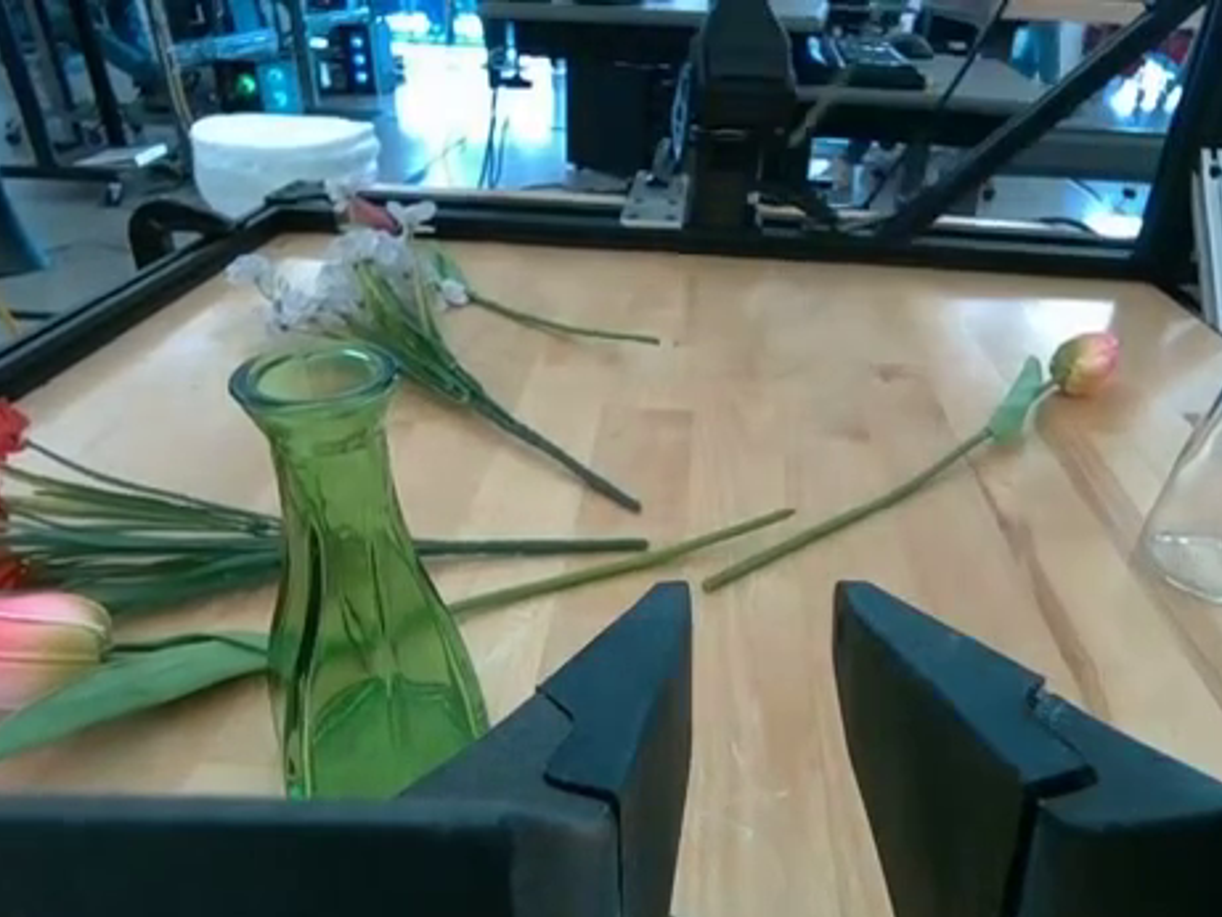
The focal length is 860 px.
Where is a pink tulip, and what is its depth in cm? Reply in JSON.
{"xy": [1, 645], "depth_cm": 24.5}
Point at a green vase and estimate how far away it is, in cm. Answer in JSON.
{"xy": [348, 584], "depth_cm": 20.9}
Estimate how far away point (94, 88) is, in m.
3.601
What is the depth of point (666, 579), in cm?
34.0
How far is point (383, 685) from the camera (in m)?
0.229
